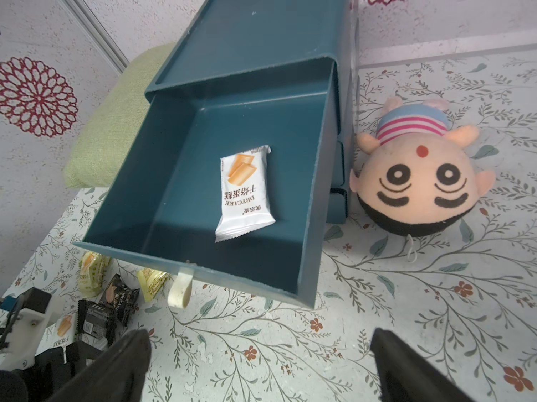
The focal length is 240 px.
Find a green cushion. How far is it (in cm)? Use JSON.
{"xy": [111, 128], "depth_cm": 43.9}
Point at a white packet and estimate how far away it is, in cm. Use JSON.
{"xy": [247, 215], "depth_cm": 20.0}
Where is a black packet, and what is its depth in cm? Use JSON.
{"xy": [121, 297], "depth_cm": 39.2}
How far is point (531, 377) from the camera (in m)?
0.21
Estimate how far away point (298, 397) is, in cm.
26.2
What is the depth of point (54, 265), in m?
0.52
